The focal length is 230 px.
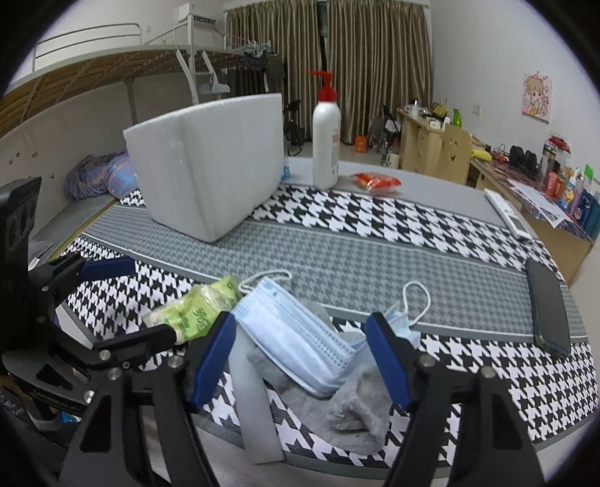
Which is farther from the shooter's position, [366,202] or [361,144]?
[361,144]

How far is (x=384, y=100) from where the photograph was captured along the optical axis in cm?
277.2

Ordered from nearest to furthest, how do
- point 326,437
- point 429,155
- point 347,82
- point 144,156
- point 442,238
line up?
point 326,437 < point 144,156 < point 442,238 < point 429,155 < point 347,82

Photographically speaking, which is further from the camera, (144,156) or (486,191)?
(486,191)

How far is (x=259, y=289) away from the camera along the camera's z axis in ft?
0.544

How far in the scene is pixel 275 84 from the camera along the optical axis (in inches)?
110.12

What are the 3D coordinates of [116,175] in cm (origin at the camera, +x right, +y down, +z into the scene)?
(-114.2, -49.7, 101.7)

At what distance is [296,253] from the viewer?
0.252 meters

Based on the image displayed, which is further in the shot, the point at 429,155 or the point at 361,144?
the point at 361,144

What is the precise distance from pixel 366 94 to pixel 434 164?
7.403 ft

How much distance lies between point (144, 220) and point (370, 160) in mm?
2940

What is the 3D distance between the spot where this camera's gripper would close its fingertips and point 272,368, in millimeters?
45

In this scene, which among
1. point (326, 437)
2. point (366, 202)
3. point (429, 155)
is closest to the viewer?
point (326, 437)

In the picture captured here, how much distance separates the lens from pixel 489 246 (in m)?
0.257

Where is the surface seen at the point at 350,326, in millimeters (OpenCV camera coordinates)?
(41, 59, 181)

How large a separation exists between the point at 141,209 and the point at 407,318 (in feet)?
1.502

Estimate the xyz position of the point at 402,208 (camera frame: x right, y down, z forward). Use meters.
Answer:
(0.158, -0.074, 0.329)

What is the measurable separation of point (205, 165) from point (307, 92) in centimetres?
375.0

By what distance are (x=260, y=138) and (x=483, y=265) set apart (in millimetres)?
339

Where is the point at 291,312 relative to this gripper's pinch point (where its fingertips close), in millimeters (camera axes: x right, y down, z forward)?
(-7, 1, 17)

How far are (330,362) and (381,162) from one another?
2997mm

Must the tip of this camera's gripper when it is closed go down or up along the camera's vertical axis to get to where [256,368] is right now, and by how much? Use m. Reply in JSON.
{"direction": "down", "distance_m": 0.042}

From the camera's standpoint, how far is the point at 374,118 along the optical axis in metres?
2.818

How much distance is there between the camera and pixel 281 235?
278mm

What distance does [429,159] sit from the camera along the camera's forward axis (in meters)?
1.421

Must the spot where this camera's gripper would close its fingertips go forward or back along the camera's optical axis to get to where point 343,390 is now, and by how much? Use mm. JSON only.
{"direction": "back", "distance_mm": 28}

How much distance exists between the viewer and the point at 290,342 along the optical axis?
0.445 ft
